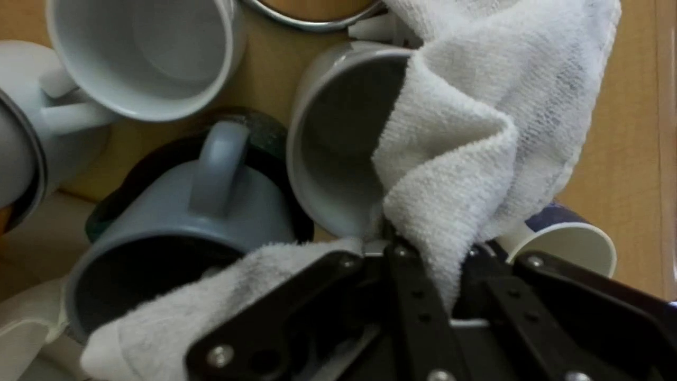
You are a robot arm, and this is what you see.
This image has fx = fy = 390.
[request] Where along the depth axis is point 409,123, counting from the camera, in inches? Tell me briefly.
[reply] 5.5 inches from the camera.
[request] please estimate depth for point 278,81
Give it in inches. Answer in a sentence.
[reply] The depth is 10.5 inches.
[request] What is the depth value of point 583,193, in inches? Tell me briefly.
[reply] 13.1 inches or so.
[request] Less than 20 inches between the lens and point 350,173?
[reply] yes
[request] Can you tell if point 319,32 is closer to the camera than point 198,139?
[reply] no
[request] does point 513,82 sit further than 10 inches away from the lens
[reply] no
